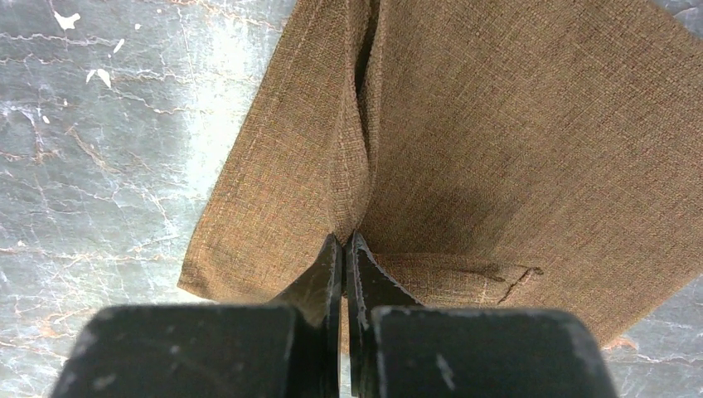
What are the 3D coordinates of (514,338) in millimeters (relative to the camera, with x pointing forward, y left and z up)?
(32, -15, -12)

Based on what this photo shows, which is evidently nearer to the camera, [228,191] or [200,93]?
[200,93]

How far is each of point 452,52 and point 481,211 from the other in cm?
7.9

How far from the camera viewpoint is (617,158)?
0.552 feet

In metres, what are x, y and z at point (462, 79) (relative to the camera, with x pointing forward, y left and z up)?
(0.157, -0.049, 0.053)

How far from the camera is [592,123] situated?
162 millimetres

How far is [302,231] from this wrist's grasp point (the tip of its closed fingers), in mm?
55

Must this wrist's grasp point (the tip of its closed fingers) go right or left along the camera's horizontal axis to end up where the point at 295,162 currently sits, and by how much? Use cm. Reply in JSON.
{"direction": "left", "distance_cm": 2.6}

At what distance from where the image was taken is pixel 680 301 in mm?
211

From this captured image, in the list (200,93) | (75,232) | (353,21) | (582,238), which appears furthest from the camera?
(75,232)

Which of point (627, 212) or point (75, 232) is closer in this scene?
point (627, 212)

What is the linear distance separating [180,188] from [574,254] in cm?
21.6

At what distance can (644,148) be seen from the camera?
0.165m

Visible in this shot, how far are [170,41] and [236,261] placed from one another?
119 millimetres

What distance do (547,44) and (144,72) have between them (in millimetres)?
179

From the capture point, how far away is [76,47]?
161 millimetres

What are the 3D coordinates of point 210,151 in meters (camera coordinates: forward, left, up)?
(0.181, 0.071, 0.025)

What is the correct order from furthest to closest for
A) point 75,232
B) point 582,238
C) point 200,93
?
point 75,232
point 582,238
point 200,93

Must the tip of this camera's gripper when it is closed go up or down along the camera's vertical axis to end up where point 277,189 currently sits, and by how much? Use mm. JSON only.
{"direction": "up", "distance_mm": 22}

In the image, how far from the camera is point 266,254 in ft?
0.681

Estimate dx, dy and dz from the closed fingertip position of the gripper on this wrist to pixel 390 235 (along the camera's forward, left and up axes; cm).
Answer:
(4.4, -2.4, -0.2)

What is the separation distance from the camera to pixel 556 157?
6.70 inches

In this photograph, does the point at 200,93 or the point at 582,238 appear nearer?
the point at 200,93

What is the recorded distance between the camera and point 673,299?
0.211 m

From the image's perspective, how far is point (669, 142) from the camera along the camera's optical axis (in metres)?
0.163

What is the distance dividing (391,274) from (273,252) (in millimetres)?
69

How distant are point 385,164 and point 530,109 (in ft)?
0.228
